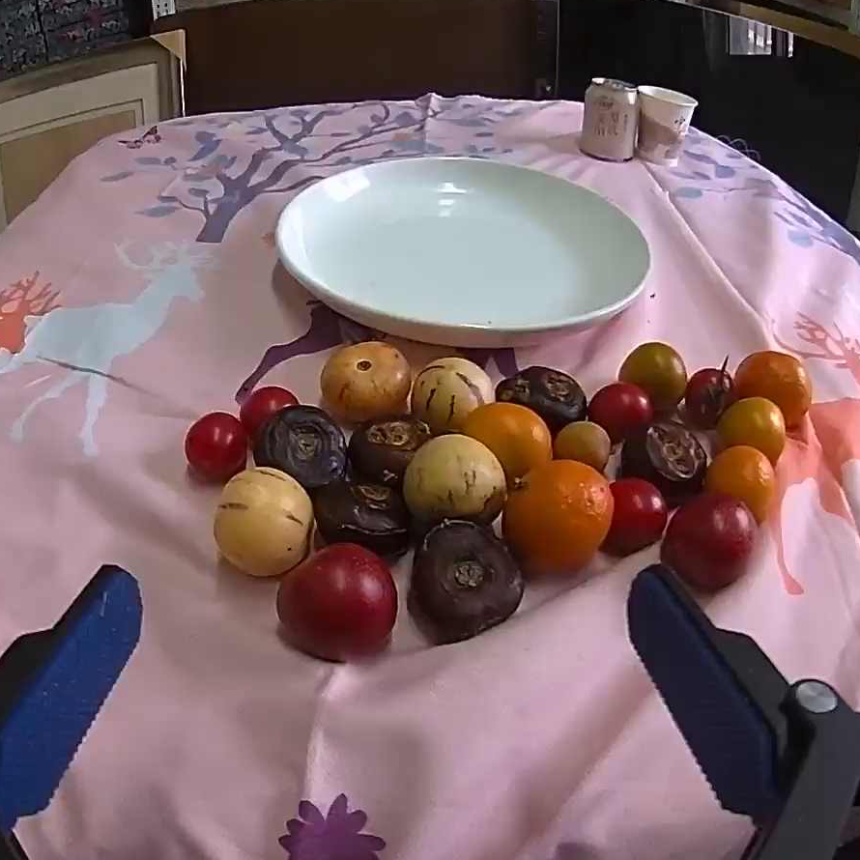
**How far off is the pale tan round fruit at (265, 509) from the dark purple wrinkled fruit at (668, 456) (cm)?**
17.5 cm.

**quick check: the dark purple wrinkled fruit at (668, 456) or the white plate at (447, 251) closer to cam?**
The dark purple wrinkled fruit.

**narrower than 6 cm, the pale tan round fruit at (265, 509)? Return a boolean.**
True

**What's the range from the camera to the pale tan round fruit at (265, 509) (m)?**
0.208 m.

